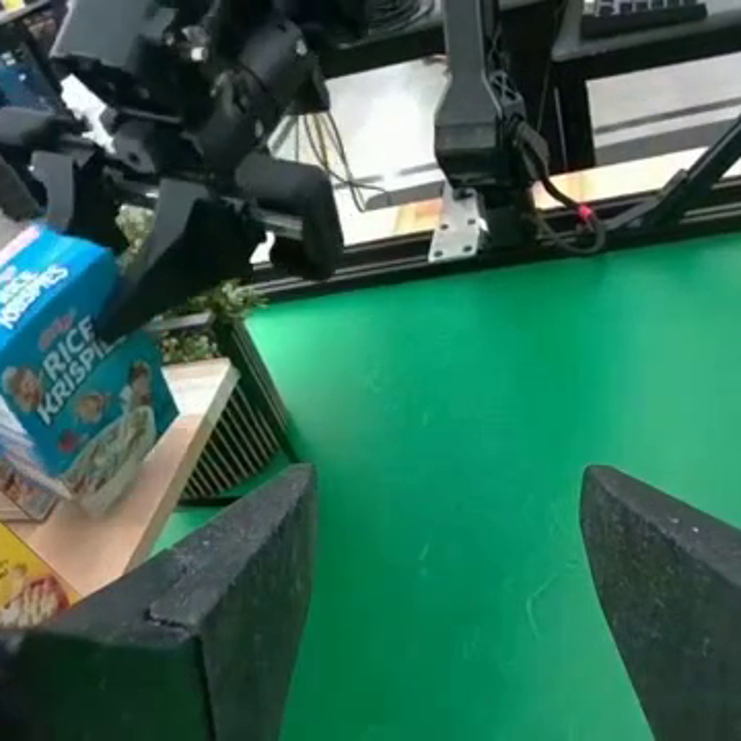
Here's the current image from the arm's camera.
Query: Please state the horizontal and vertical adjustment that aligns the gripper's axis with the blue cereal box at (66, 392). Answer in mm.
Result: left: 149mm, down: 47mm
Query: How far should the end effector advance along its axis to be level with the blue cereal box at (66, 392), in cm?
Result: 17cm
